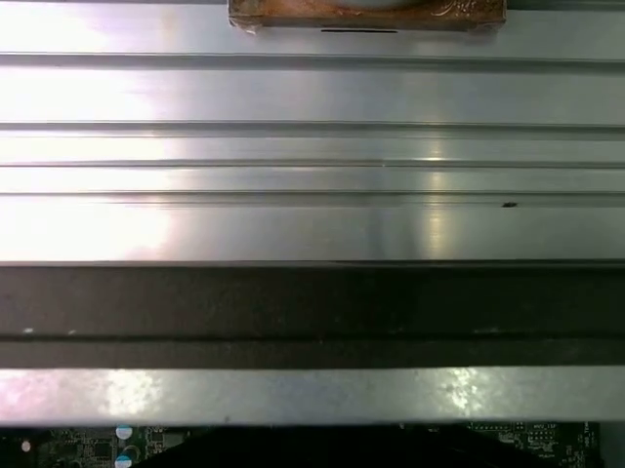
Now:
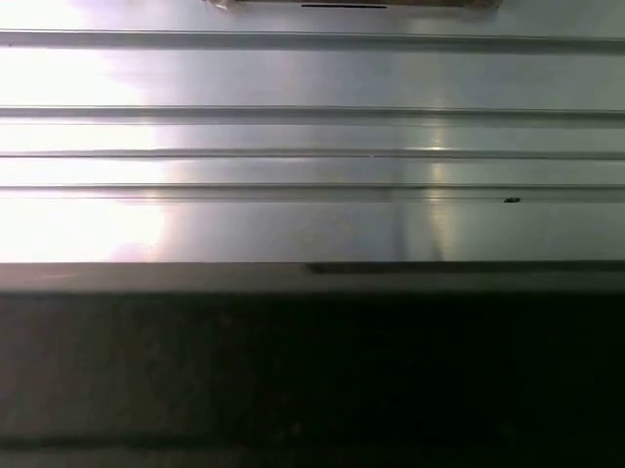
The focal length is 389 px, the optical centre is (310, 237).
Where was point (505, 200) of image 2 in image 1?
[503, 205]
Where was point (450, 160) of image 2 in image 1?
[451, 169]
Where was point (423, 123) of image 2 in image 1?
[430, 136]
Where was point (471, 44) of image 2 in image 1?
[473, 65]
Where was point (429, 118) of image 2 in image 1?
[435, 131]
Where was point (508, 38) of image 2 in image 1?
[506, 60]
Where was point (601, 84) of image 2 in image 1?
[589, 101]
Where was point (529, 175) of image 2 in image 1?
[525, 183]
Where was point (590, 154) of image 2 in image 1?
[579, 163]
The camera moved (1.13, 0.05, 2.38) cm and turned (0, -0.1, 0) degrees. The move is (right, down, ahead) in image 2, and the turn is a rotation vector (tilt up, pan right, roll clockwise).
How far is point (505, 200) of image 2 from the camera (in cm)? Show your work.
In image 1: (503, 205)
Lens distortion: small
Without the rotation = (503, 205) rotated by (0, 0.1, 0) degrees = (504, 205)
Shift in y = 205 − 200 = 5 px, too small to triangulate
Depth ≈ 21.0 cm
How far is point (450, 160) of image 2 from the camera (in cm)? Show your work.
In image 1: (451, 169)
Lens distortion: small
Without the rotation = (451, 169) rotated by (0, 0.1, 0) degrees = (452, 169)
Shift in y = 169 − 160 = 9 px, too small to triangulate
Depth ≈ 20.7 cm
